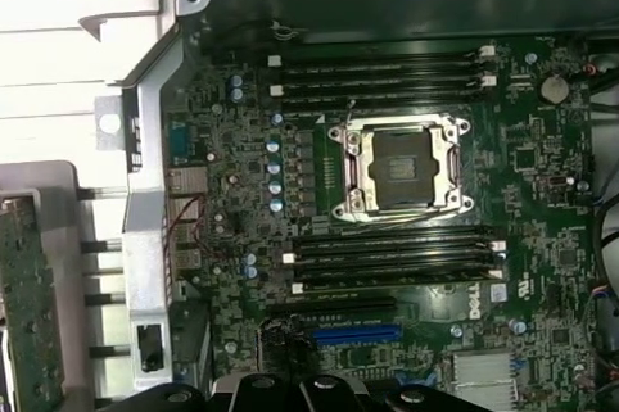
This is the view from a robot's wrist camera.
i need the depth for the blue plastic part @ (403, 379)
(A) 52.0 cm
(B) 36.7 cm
(B) 36.7 cm
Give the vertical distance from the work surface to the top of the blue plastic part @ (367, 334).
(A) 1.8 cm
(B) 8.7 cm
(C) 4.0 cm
(A) 1.8 cm
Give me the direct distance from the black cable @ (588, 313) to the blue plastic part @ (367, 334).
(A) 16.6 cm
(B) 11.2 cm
(A) 16.6 cm
